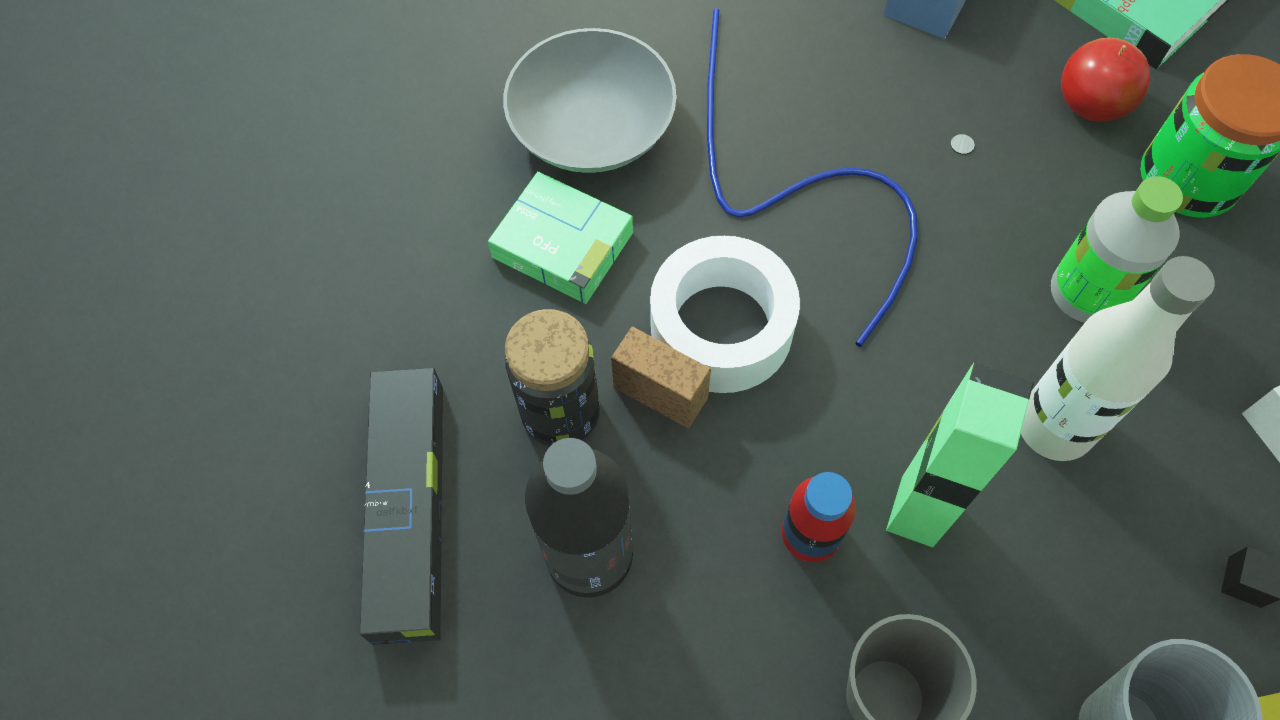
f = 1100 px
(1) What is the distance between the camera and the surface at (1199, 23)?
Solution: Roughly 39.4 inches
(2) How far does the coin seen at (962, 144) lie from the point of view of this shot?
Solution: Roughly 37.7 inches
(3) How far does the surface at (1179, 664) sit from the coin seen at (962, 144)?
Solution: Roughly 18.3 inches
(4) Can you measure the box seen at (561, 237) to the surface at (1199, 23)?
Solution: Roughly 24.4 inches
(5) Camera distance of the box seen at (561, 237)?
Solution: Roughly 35.2 inches
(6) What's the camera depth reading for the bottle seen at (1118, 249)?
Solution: Roughly 31.3 inches
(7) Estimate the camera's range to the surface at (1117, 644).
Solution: Roughly 30.6 inches
